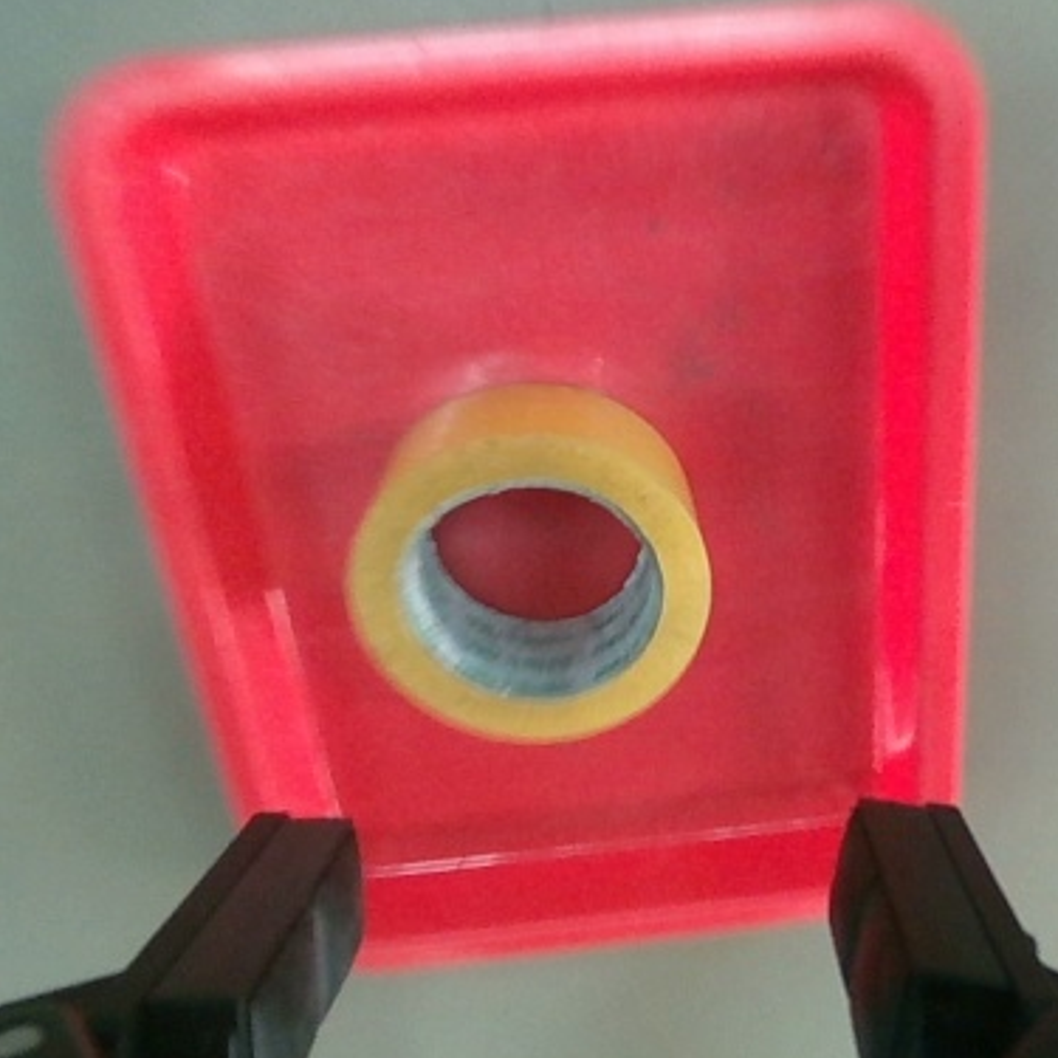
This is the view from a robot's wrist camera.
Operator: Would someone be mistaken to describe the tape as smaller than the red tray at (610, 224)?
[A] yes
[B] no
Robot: B
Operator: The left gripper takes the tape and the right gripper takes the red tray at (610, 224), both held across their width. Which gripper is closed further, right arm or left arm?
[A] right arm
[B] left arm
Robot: B
